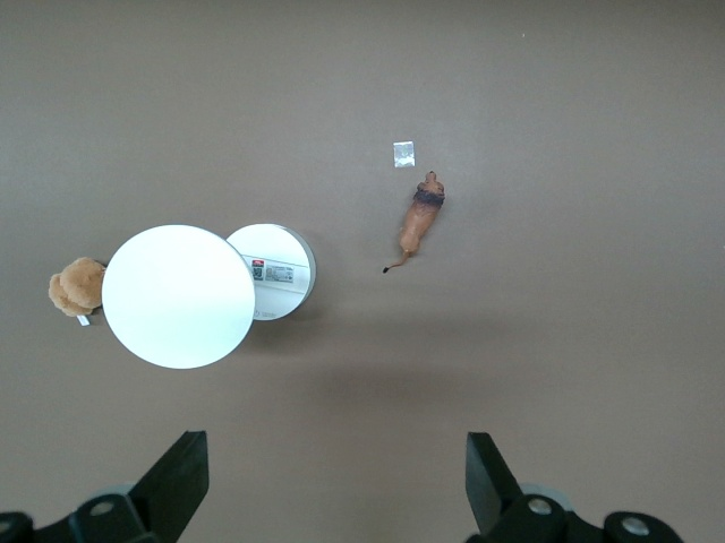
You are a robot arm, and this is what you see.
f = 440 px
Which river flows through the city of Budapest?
The Danube flows through Budapest.
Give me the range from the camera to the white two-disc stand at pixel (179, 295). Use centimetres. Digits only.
34.3
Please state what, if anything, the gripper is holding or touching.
Nothing; the gripper is empty.
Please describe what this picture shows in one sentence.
The picture shows a plain greyish-brown surface viewed from above, with a white object made of two discs, a brown toy animal, a partly hidden tan plush item and a small shiny square, while two dark gripper fingers appear at the bottom edge.
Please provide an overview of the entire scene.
Several items are spread across a plain greyish-brown surface seen from above. A white object with two round discs is on the left, partly covering a fluffy tan item, while a brown toy animal with a dark band and a long tail lies near a small shiny square. The open black fingers of a gripper are visible along the bottom edge.
